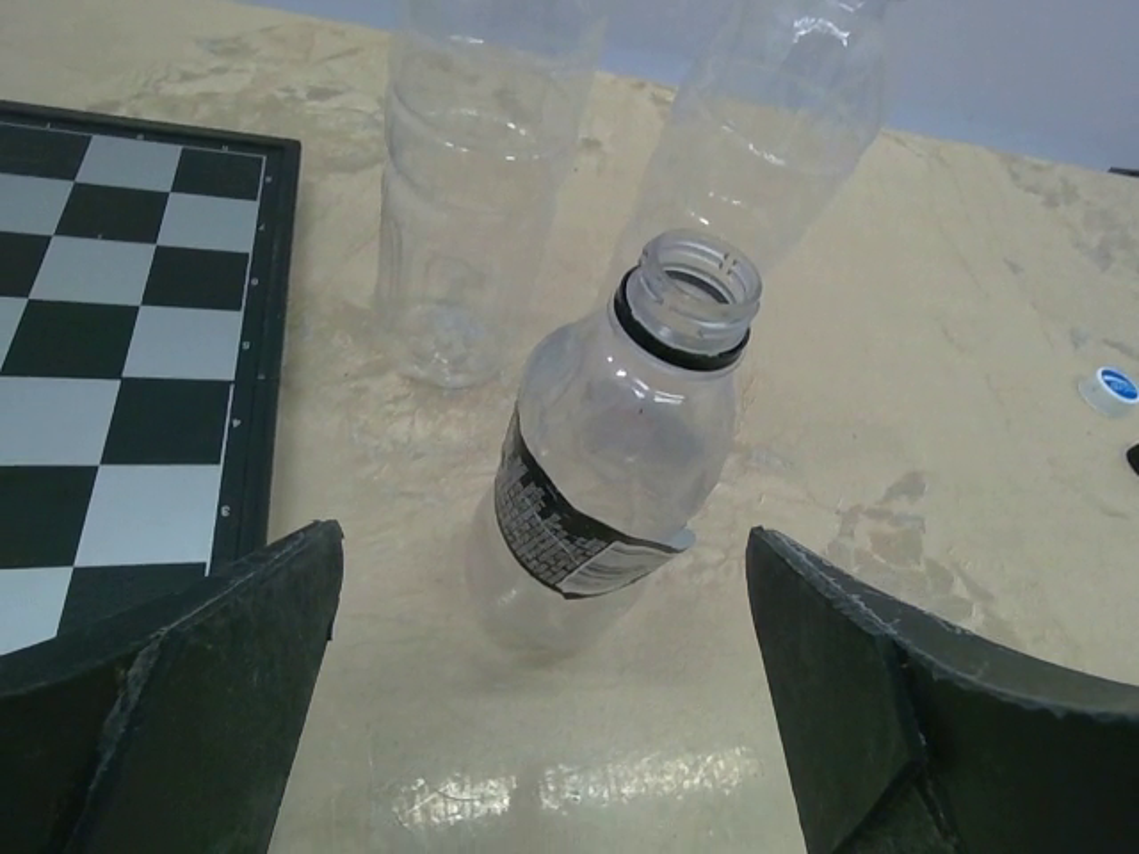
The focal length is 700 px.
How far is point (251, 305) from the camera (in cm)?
27.5
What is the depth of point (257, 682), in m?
0.109
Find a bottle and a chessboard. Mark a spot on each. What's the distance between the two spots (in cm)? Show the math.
Bottle: at (623, 426), depth ≈ 15.5 cm
Chessboard: at (148, 232), depth ≈ 28.3 cm
Difference across the image ≈ 20.5 cm
Depth difference = 28.3 - 15.5 = 12.8 cm
Total distance = sqrt(difference across the image^2 + depth difference^2) = sqrt(20.5^2 + 12.8^2) = 24.2 cm
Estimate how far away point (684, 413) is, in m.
0.154
